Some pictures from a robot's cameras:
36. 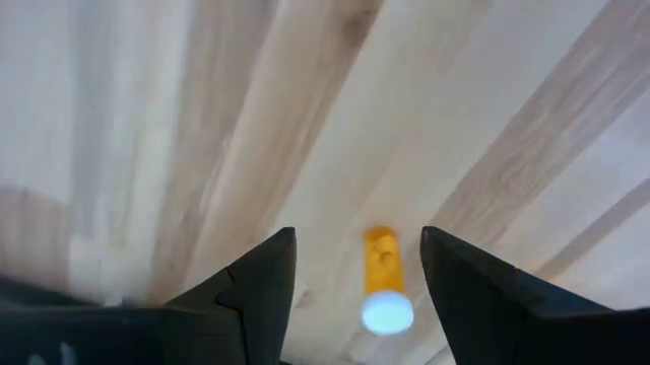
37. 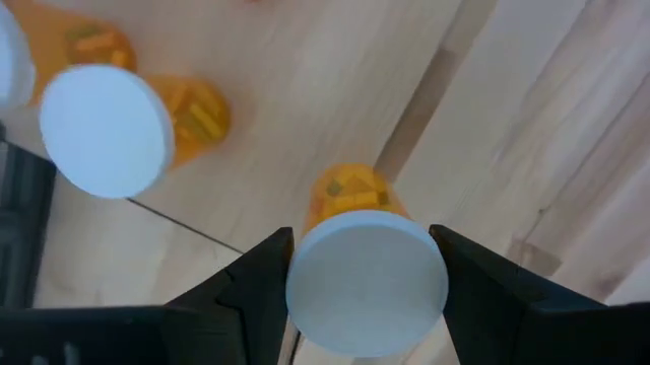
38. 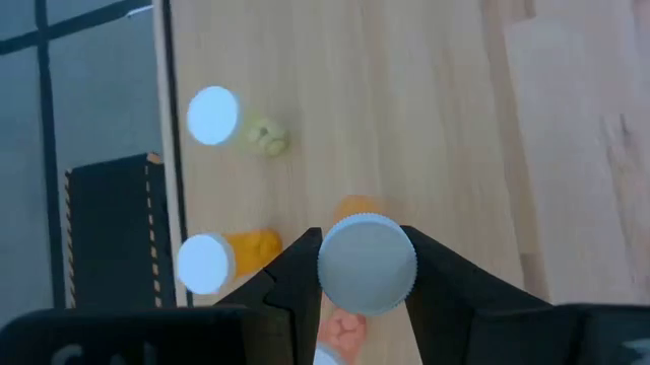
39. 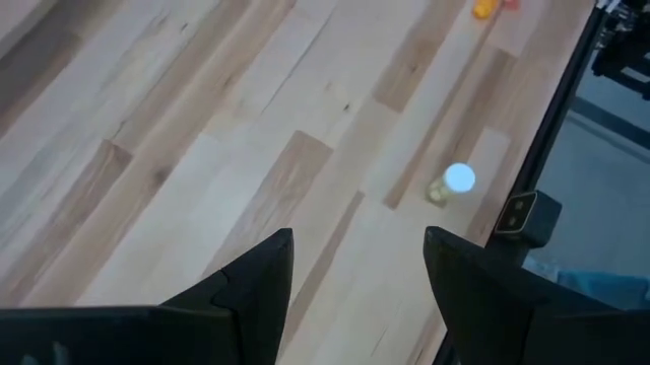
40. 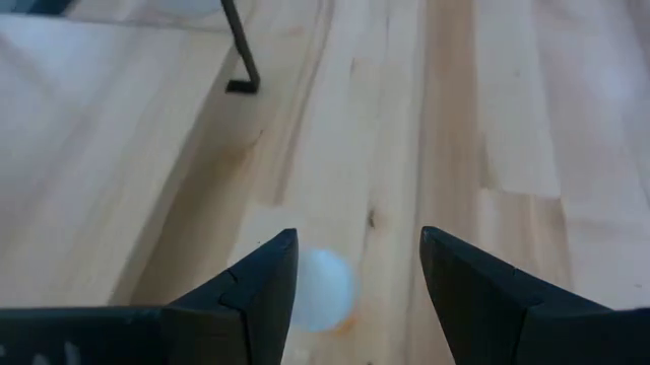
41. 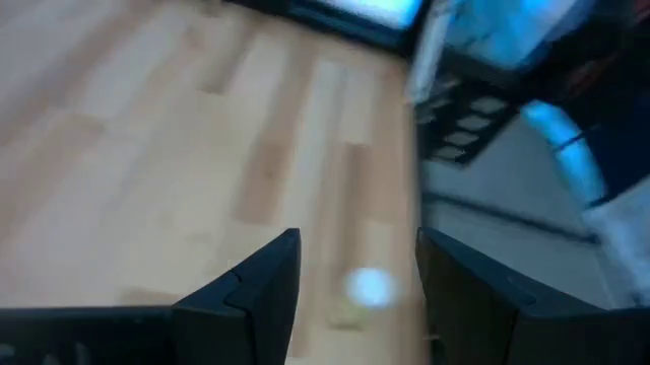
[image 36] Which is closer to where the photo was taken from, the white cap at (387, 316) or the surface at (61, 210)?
The white cap at (387, 316).
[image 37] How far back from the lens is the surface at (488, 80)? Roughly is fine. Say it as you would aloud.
One hundred ninety-six millimetres.
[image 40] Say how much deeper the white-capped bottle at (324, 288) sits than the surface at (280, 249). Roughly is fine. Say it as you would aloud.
Eighty-one millimetres.
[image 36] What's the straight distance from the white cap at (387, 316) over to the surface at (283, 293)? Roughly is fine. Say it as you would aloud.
Ninety-nine millimetres.
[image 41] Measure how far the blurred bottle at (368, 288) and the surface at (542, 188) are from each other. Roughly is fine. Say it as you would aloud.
Two thousand thirty-eight millimetres.
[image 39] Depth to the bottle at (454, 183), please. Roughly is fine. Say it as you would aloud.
Two hundred eighty-eight millimetres.
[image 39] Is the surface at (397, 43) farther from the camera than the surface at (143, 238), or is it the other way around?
The surface at (397, 43).
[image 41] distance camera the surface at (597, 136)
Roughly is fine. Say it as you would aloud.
One thousand nine hundred four millimetres.
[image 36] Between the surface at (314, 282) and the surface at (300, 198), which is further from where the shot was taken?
The surface at (314, 282).
